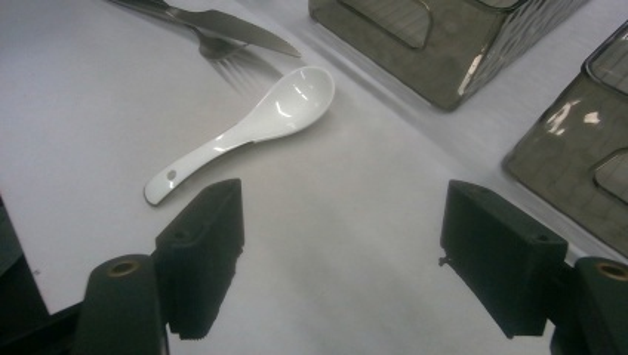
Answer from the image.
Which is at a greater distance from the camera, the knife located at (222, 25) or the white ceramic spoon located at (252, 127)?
the knife
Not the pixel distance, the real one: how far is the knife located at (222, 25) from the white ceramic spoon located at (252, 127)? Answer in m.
~0.098 m
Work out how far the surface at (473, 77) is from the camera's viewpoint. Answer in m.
~0.197 m
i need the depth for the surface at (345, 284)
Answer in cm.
~16.5 cm
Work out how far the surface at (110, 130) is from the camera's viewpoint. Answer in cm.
~21.4 cm
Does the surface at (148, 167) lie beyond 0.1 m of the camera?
yes
